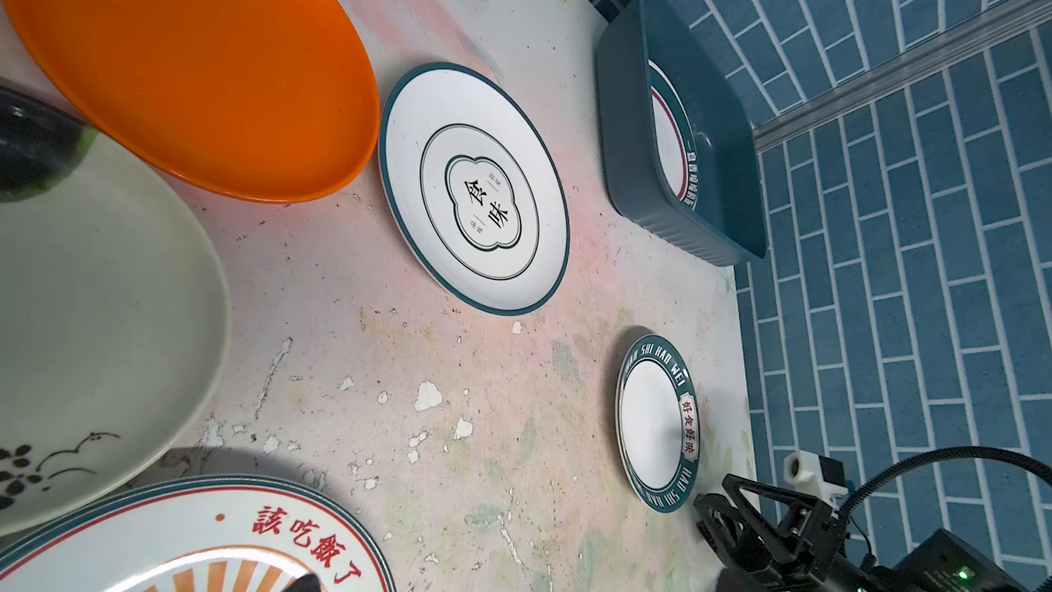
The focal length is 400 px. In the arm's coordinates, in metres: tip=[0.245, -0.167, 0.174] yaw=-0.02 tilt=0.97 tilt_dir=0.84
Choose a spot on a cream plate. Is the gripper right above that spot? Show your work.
Cream plate: pixel (85, 337)
Going straight down, the gripper lands at: (304, 515)
Error right in the image: about -0.086 m
Error up in the image: about 0.073 m
Image right, in the arm's axes = (cos(yaw), sin(yaw)) = (cos(-0.02), sin(-0.02)) = (1.000, -0.020)
Image up, in the arm's axes = (-sin(yaw), cos(yaw)) = (0.020, 1.000)
Move = error right * image right + error up * image up = -0.086 * (1.000, -0.020) + 0.073 * (0.020, 1.000) = (-0.085, 0.075) m
Goal = tip + move = (0.245, -0.167) + (-0.085, 0.075) = (0.160, -0.092) m
Length of the move = sqrt((-0.085)^2 + 0.075^2) = 0.113 m
Lined up (within 0.02 m)? 0.113 >= 0.02, so no
